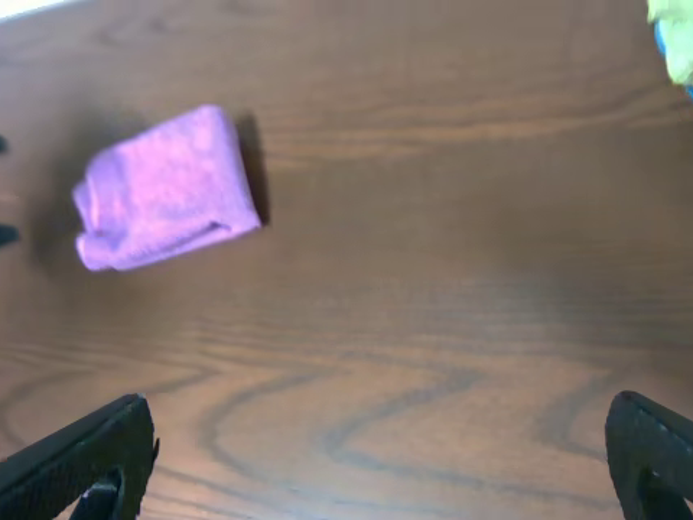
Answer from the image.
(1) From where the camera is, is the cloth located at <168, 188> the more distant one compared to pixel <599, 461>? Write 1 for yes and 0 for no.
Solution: 1
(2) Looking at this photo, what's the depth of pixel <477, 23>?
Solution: 41.7 centimeters
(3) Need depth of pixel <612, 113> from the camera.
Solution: 33.5 centimeters
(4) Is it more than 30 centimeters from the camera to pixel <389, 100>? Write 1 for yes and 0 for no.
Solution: 1
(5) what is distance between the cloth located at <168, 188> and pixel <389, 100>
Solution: 20.5 centimeters
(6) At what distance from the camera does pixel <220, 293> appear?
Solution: 38.6 centimeters
